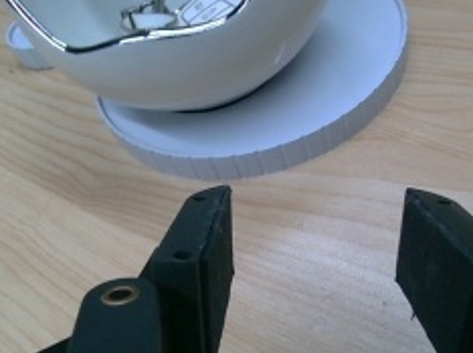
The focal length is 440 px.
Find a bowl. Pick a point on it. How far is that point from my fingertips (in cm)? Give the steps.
Where the fingertips would meet: pixel (314, 233), depth ≈ 11.2 cm
Bowl: pixel (168, 37), depth ≈ 14.6 cm
Forward = object depth − fingertip depth = 14.6 − 11.2 = 3.4 cm
Right of the fingertips ≈ -4.6 cm
Down from the fingertips ≈ -6.3 cm
Straight-line distance = √(forward² + right² + down²) = √(3.4² + (-4.6)² + (-6.3)²) = 8.5 cm
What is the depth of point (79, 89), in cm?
26.2
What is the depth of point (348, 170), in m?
0.189
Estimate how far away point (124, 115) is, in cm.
21.9
